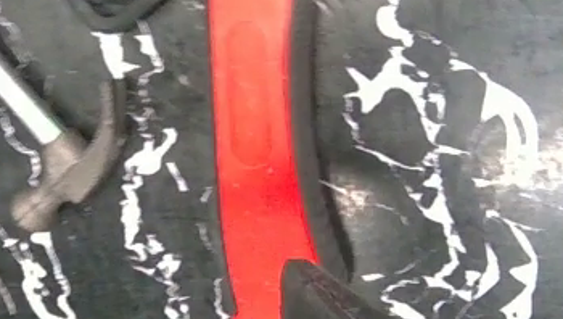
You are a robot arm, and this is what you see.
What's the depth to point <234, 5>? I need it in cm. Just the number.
21.2

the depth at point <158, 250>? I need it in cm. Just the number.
25.5

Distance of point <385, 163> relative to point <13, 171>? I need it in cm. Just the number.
13.7

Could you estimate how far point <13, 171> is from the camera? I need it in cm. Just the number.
25.8

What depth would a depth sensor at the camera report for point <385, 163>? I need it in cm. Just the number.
23.3

